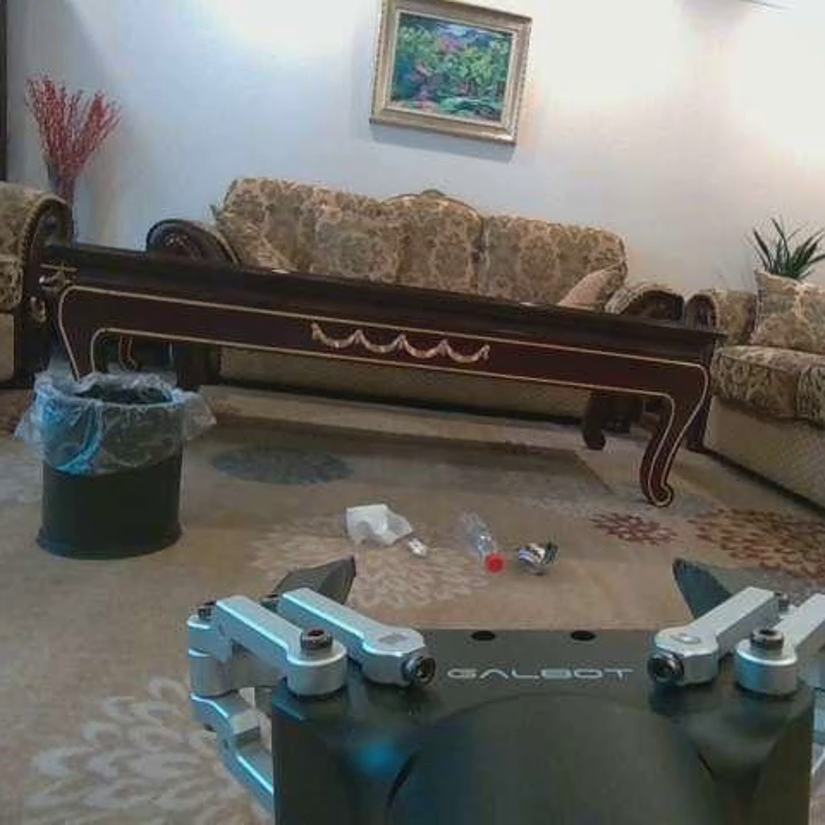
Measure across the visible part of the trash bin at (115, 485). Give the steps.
Physical span: about 31.4 cm
Edges: (115, 375), (115, 557)
Span in the image = 557 - 375 = 182 px
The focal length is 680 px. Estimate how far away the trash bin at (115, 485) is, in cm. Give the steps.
Depth = focal length * physical span / span in the image = 680 * 31.4 / 182 = 117.3 cm
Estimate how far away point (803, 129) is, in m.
3.81
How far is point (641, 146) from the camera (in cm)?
373.9
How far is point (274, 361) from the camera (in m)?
2.75
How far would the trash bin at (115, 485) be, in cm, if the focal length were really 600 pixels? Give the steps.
Depth = focal length * physical span / span in the image = 600 * 31.4 / 182 = 103.5 cm
